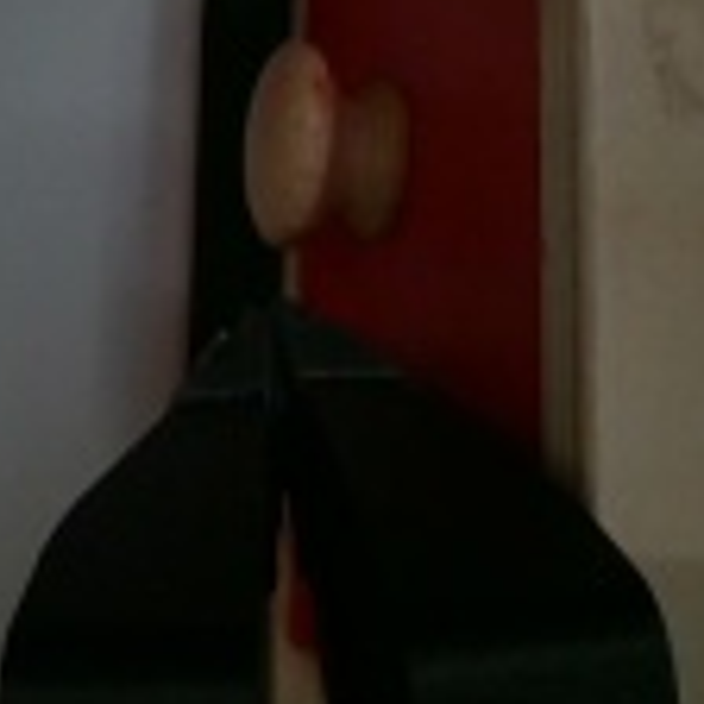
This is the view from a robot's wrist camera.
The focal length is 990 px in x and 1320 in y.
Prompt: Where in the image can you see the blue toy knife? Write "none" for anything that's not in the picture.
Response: none

Prompt: Where in the image do you see a drawer knob, and how far from the camera (in inches)? Write "none" for anything that's not in the picture.
Response: (323, 141), 5.7in

